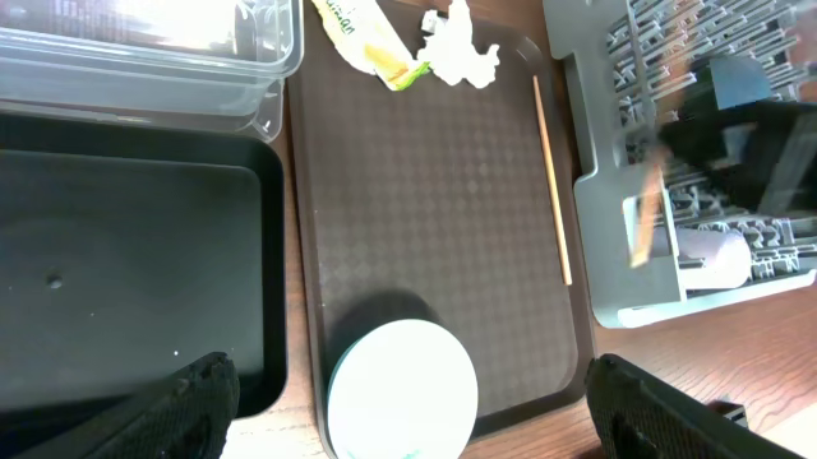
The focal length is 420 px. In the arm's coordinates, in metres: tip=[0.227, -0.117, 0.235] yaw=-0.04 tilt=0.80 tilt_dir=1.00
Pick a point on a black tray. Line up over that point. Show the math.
Black tray: pixel (143, 208)
Where the gripper would land: (258, 333)
Error right in the picture ≈ -0.082 m
Error up in the picture ≈ 0.084 m
Picture right, in the arm's axes = (cos(yaw), sin(yaw)) = (cos(-0.04), sin(-0.04)) = (0.999, -0.040)
Picture up, in the arm's axes = (-sin(yaw), cos(yaw)) = (0.040, 0.999)
Move = error right · picture right + error up · picture up = -0.082 · (0.999, -0.040) + 0.084 · (0.040, 0.999) = (-0.079, 0.087) m
New position = tip + move = (0.227, -0.117) + (-0.079, 0.087) = (0.148, -0.030) m
Distance to move = √((-0.079)² + 0.087²) = 0.118 m
Lined up already (within 0.02 m)? 0.118 ≥ 0.02, so no
